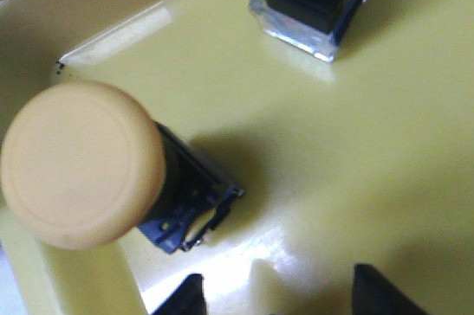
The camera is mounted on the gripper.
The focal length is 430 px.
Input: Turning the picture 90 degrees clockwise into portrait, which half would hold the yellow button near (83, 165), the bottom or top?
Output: top
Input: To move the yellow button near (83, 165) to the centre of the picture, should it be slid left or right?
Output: right
